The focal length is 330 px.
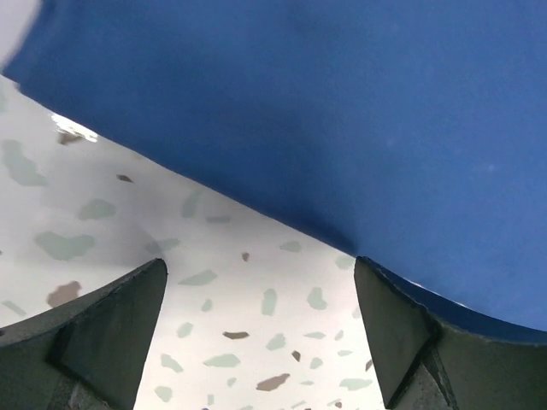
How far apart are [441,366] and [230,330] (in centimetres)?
12.8

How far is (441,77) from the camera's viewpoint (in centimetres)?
13.8

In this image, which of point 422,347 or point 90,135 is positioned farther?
point 90,135

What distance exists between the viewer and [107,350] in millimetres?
95

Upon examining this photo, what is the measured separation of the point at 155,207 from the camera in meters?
0.139

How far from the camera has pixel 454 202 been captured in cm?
17.1

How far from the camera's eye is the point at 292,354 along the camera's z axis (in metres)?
0.202

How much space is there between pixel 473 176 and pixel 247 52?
0.126m

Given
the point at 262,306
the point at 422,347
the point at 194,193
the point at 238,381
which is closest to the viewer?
the point at 422,347

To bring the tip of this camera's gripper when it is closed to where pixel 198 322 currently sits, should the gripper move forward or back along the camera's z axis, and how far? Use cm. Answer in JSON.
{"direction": "forward", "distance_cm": 2.6}

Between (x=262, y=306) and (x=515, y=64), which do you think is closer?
(x=515, y=64)

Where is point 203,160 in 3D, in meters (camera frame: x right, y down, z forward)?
(-0.030, -0.019, 0.133)

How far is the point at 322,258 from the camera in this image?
0.561 feet

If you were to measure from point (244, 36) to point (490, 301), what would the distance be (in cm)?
20.9

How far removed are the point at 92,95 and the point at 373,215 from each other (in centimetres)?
12.9

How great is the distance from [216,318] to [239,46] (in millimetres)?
130

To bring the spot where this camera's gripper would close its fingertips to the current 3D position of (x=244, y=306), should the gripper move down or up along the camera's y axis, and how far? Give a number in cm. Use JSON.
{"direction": "down", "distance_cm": 2.7}

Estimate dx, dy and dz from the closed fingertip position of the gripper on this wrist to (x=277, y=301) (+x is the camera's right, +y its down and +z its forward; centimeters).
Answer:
(0.7, 2.6, 3.0)

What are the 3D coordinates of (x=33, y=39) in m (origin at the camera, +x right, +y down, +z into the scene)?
(-0.077, -0.053, 0.104)

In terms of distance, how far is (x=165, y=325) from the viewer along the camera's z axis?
170mm

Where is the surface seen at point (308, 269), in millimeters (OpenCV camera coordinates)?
(15, 32, 173)

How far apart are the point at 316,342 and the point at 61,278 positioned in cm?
14.1

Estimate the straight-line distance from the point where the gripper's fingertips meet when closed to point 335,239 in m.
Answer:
0.040

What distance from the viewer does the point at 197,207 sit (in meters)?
0.143

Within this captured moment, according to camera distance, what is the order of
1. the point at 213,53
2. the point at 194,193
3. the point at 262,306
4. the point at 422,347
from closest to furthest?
1. the point at 422,347
2. the point at 213,53
3. the point at 194,193
4. the point at 262,306

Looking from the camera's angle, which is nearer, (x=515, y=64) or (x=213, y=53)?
(x=213, y=53)

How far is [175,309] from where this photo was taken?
0.166 m
